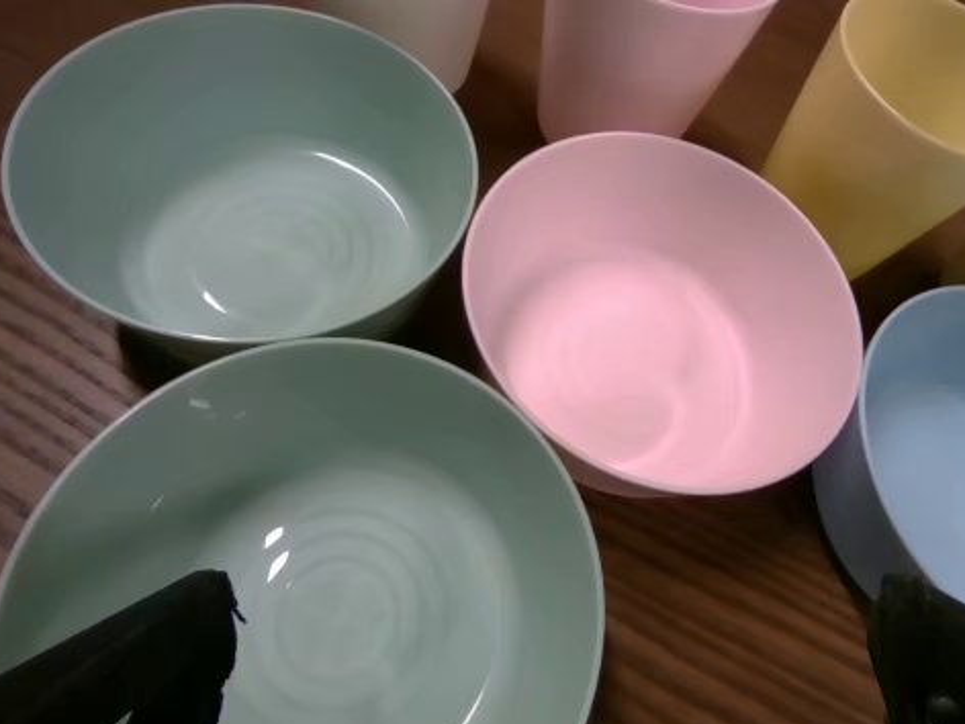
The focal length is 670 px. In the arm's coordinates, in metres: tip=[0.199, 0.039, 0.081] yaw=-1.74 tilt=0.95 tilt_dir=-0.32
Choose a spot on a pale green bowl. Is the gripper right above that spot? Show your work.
Pale green bowl: at (326, 469)
Going straight down, the gripper lands at: (478, 653)
Gap right in the picture ≈ -0.047 m
Gap up in the picture ≈ 0.047 m
Picture right, in the arm's axes = (cos(yaw), sin(yaw)) = (cos(-1.74), sin(-1.74)) = (-0.168, -0.986)
Picture up, in the arm's axes = (-sin(yaw), cos(yaw)) = (0.986, -0.168)
Move = gap right · picture right + gap up · picture up = -0.047 · (-0.168, -0.986) + 0.047 · (0.986, -0.168) = (0.054, 0.038) m
Goal = tip + move = (0.199, 0.039) + (0.054, 0.038) = (0.253, 0.077) m
Distance to move = √(0.054² + 0.038²) = 0.066 m
Lined up (within 0.02 m)? 0.066 ≥ 0.02, so no
